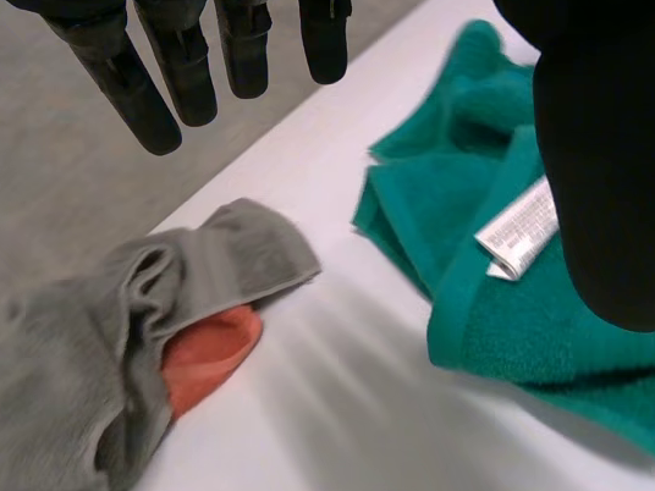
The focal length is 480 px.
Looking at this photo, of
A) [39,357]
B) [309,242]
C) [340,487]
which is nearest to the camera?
[340,487]

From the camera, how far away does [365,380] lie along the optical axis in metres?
0.28

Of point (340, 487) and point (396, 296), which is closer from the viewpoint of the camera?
point (340, 487)

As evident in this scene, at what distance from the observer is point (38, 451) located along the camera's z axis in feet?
0.87

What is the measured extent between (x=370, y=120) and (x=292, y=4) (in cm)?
25.1

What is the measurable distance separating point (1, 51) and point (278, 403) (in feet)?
1.69

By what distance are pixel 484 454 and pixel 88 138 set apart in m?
0.59

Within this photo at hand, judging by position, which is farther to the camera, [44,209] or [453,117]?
[44,209]

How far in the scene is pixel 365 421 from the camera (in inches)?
10.27

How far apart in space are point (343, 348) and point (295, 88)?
500 millimetres

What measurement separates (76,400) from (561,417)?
265mm

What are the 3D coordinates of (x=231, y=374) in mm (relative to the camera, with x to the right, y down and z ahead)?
(-69, 93, 344)

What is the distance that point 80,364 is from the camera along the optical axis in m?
0.30

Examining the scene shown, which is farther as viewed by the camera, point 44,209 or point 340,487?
point 44,209

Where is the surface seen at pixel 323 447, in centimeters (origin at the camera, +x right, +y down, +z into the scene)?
(-0.2, 11.3, 26.2)

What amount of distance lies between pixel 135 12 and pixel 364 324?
49.8 cm

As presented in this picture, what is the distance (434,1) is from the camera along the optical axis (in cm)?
72.8

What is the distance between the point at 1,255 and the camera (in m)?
0.61

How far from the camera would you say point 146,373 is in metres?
0.35

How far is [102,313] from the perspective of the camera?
0.36 meters

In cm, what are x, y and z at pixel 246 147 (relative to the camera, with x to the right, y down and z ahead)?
(-11.7, -14.2, 70.2)

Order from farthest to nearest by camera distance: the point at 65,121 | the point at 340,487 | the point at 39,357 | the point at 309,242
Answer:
the point at 65,121
the point at 309,242
the point at 39,357
the point at 340,487

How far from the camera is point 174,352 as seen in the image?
36.7cm
